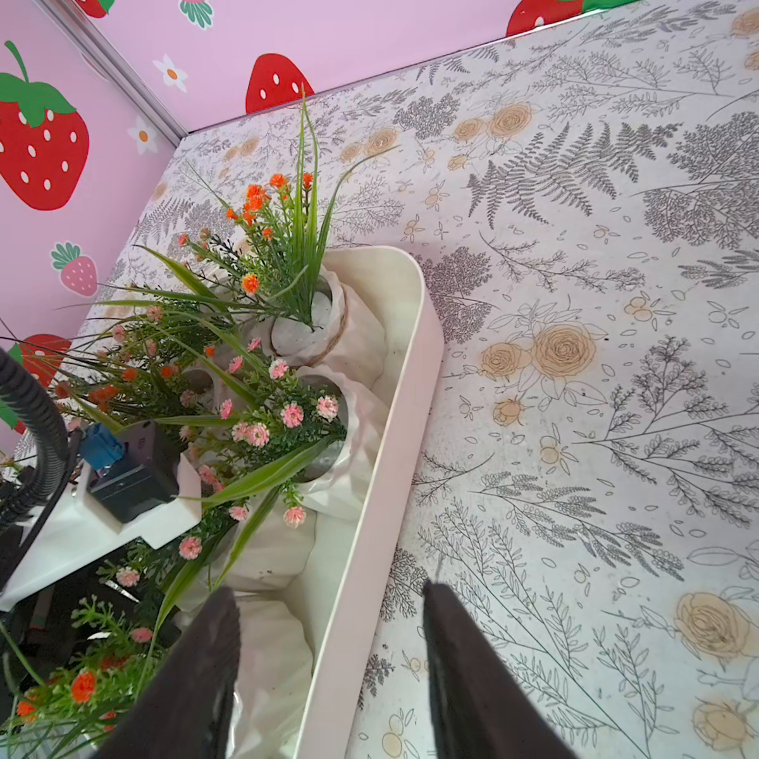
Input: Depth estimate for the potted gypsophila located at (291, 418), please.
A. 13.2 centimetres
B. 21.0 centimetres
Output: B
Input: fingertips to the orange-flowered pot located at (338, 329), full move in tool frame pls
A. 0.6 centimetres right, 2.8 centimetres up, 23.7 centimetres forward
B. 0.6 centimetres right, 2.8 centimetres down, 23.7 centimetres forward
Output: B
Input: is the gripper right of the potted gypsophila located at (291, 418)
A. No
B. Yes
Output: B
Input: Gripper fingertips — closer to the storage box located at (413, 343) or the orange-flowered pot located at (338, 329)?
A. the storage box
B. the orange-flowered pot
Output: A
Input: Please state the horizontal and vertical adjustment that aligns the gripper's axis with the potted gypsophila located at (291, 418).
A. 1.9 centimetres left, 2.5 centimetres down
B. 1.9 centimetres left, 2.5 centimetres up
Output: A
